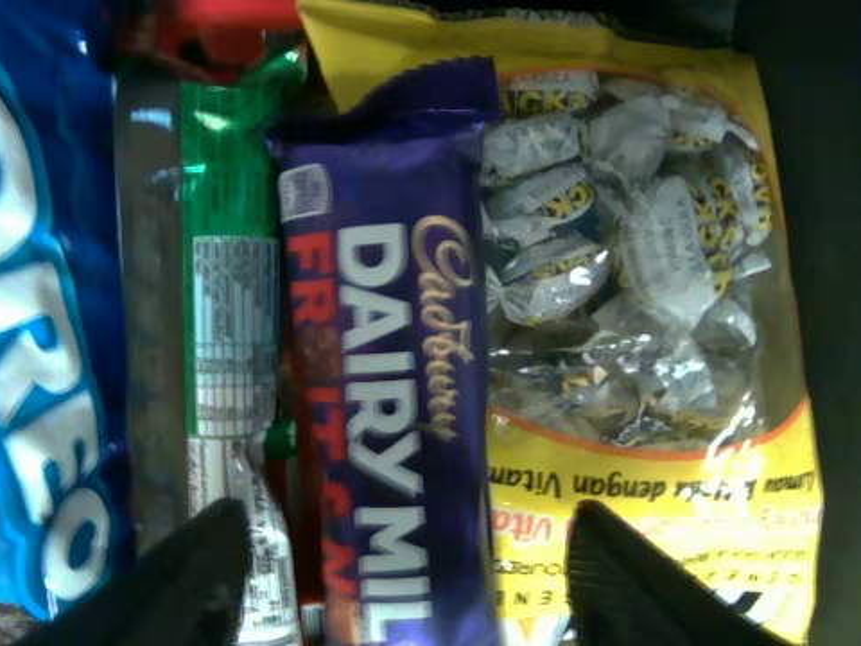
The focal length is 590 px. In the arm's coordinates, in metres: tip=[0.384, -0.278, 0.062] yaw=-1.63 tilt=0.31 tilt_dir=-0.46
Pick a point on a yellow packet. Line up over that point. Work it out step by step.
Yellow packet: pixel (714, 485)
Where the gripper would land: (396, 529)
Offset right in the picture ≈ 0.064 m
Offset up in the picture ≈ -0.001 m
Picture right, in the arm's axes = (cos(yaw), sin(yaw)) = (cos(-1.63), sin(-1.63)) = (-0.059, -0.998)
Picture up, in the arm's axes = (-sin(yaw), cos(yaw)) = (0.998, -0.059)
Move = offset right × picture right + offset up × picture up = 0.064 × (-0.059, -0.998) + (-0.001) × (0.998, -0.059) = (-0.005, -0.064) m
Goal = tip + move = (0.384, -0.278) + (-0.005, -0.064) = (0.379, -0.342) m
Length of the move = √((-0.005)² + (-0.064)²) = 0.064 m
Lined up before moving (within 0.02 m)? 0.064 ≥ 0.02, so no
